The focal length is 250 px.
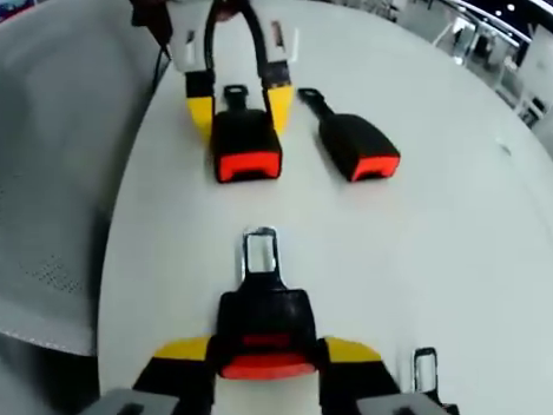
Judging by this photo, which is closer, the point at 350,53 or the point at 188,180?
the point at 188,180

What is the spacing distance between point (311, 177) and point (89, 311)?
0.197 metres

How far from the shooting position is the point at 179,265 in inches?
5.74

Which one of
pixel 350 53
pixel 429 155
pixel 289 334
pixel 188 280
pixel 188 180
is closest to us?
pixel 289 334

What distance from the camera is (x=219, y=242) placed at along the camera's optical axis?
15.9 centimetres

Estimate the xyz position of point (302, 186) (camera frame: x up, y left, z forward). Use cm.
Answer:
(1.6, -2.0, 19.5)

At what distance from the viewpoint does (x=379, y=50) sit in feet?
1.679

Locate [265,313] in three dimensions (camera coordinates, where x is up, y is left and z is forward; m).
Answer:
(-0.052, 0.005, 0.115)

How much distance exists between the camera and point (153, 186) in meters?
0.180

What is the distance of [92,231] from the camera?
0.159 metres

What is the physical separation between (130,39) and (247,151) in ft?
0.914

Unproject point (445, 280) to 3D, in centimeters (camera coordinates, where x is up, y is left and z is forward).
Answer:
(-5.3, -13.5, 15.9)

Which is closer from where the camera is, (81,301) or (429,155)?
(81,301)

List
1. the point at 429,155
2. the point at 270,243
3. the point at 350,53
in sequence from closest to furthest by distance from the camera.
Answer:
the point at 270,243 → the point at 429,155 → the point at 350,53

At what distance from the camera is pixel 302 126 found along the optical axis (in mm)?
243

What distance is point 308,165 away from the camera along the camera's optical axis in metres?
0.209

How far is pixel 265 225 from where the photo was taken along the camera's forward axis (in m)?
0.170

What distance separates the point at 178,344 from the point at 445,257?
0.663 ft

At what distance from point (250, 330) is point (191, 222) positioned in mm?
89

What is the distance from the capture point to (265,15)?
0.486 ft

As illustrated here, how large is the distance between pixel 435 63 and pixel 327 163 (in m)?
0.781

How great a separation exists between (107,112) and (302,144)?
0.203m

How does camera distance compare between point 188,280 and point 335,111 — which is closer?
point 188,280
